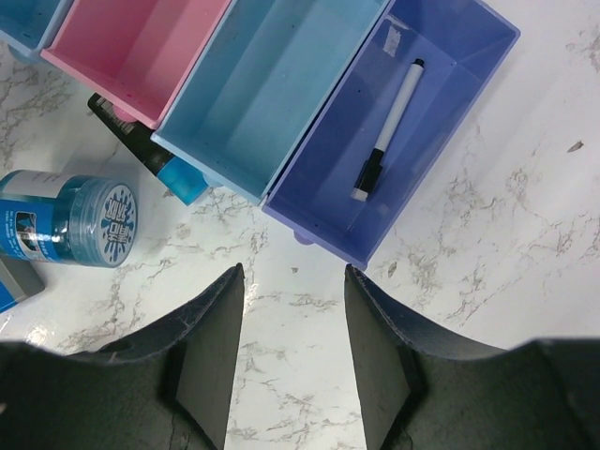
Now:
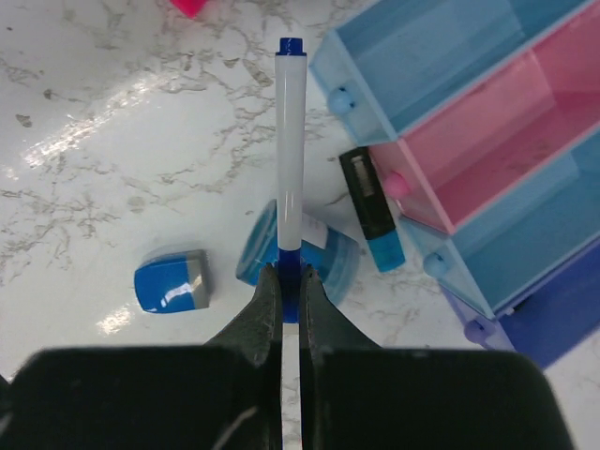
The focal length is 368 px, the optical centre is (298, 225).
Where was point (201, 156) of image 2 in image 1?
out of view
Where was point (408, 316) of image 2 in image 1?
[254, 243]
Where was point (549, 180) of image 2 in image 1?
[344, 28]
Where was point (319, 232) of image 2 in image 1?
[54, 183]
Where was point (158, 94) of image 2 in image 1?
out of view
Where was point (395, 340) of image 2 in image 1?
[253, 274]
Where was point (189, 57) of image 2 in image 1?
out of view
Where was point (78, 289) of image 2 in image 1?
out of view
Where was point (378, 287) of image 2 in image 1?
[204, 223]
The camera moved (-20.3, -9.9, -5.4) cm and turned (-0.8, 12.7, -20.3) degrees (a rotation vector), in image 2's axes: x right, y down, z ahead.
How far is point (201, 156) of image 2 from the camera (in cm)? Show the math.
In image 1: out of view, so can't triangulate
Depth ≈ 28.0 cm
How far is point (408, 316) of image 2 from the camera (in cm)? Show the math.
In image 1: (254, 243)
Lens distortion: small
Without the rotation = (254, 243) rotated by (0.8, -12.7, 20.3) degrees = (166, 207)
Shift in x = 166 − 408 = -242 px
Pixels from centre = 166 − 298 = -132 px
Depth = (focal length × move right − pixels from centre × move ahead) ÷ shift = (368 × (-20.3) − (-132) × (-5.4)) ÷ (-242) = (-7470.4 − 712.8) ÷ (-242) = -8183.2 ÷ (-242) = 33.8 cm
